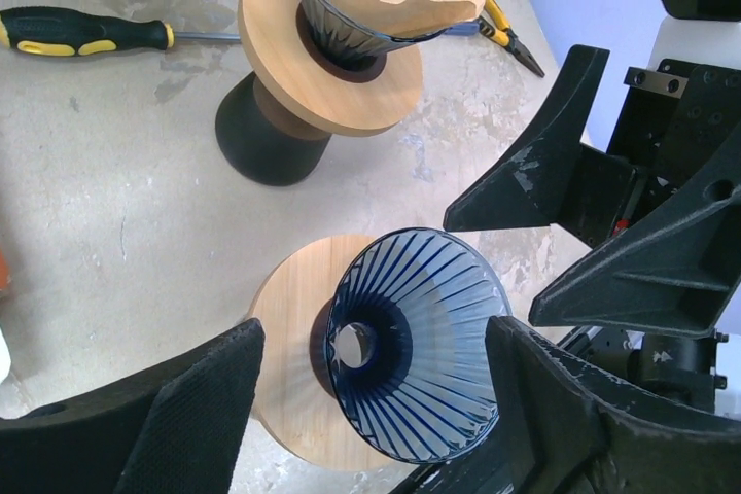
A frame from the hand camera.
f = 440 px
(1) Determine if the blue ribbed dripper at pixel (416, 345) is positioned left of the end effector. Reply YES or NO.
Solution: NO.
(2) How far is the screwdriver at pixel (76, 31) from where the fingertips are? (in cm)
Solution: 30.8 centimetres.
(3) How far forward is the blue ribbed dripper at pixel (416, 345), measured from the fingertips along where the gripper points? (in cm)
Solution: That'd be 3.7 centimetres.
